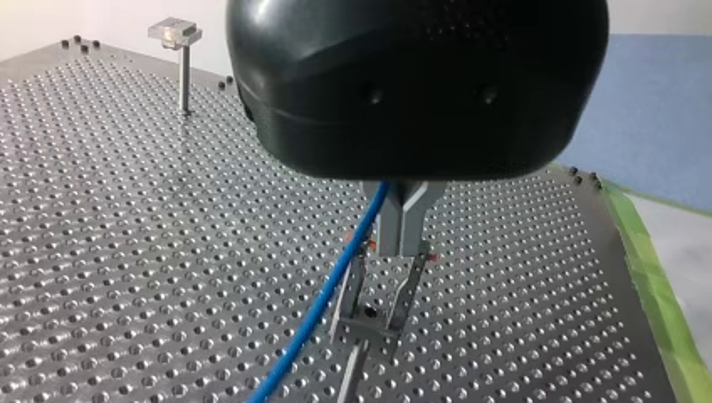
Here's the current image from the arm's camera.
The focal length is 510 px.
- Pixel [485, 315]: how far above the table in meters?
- 0.00 m.
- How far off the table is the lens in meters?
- 0.28 m.
